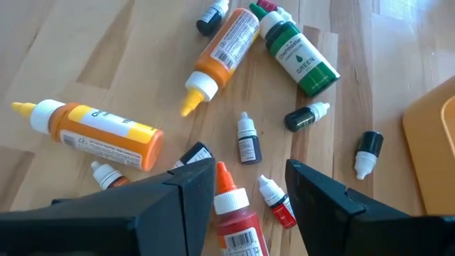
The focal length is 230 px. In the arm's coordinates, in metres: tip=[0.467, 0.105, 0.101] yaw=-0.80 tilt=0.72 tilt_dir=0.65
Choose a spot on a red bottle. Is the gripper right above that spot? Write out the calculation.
Red bottle: pixel (234, 212)
Going straight down, the gripper lands at: (234, 186)
Gap right in the picture ≈ 0.000 m
Gap up in the picture ≈ -0.019 m
Picture right, in the arm's axes = (cos(yaw), sin(yaw)) = (cos(-0.80), sin(-0.80)) = (0.697, -0.717)
Picture up, in the arm's axes = (-sin(yaw), cos(yaw)) = (0.717, 0.697)
Move = gap right × picture right + gap up × picture up = 0.000 × (0.697, -0.717) + (-0.019) × (0.717, 0.697) = (-0.014, -0.013) m
Goal = tip + move = (0.467, 0.105) + (-0.014, -0.013) = (0.453, 0.092) m
Length of the move = √((-0.014)² + (-0.013)²) = 0.019 m
Lined up (within 0.02 m)? 0.019 < 0.02, so yes
